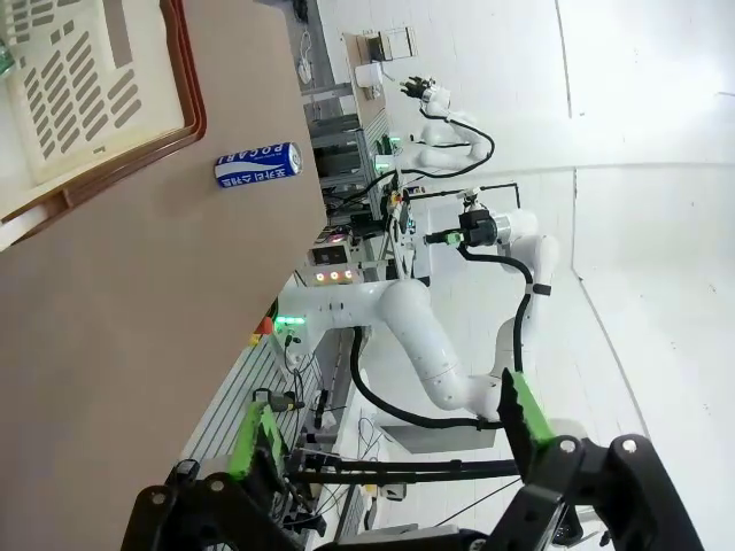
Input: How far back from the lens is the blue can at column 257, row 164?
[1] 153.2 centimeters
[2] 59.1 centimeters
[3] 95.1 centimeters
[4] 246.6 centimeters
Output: 2
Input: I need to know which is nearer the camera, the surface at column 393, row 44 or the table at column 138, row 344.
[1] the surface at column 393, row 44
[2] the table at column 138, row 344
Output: 2
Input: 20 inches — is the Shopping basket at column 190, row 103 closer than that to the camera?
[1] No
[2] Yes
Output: 2
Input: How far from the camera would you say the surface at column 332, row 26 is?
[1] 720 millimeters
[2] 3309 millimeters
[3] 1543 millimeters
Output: 2
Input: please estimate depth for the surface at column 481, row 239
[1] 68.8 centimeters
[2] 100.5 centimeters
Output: 2
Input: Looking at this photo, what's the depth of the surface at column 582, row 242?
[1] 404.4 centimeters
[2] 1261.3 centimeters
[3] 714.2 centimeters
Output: 1
